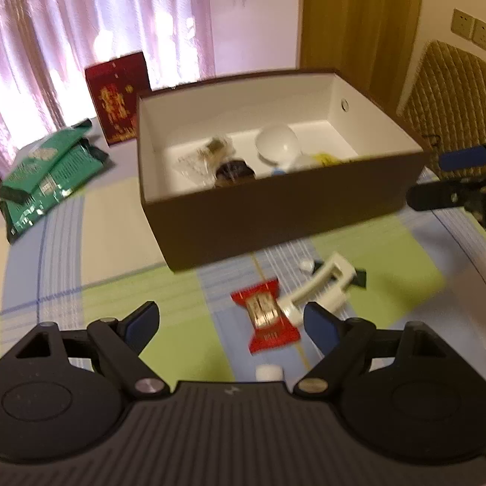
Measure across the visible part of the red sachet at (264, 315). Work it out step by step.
Physical span ≈ 6.6 cm
Endpoints: (254, 285), (276, 347)
Span in pixels = √((276 − 254)² + (347 − 285)²) = 66 px
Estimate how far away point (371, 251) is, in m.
0.324
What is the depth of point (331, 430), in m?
0.044
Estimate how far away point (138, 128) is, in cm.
31.0
